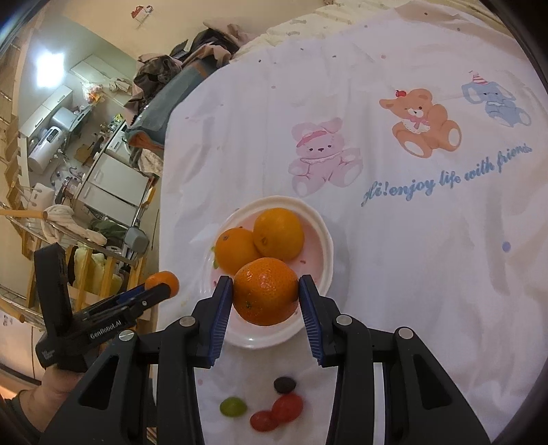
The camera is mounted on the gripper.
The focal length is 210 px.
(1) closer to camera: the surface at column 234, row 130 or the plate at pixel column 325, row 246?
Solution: The plate at pixel column 325, row 246, it seems.
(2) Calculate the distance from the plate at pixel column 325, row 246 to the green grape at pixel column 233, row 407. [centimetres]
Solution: Estimated: 22.0 cm.
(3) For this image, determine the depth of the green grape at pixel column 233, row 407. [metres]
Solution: It's 0.180 m away.
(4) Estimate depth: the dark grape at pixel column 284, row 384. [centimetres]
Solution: Depth: 17.6 cm.
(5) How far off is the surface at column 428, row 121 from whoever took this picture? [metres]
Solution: Approximately 0.191 m.
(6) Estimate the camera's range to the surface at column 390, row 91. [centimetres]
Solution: Estimated at 23.9 cm.
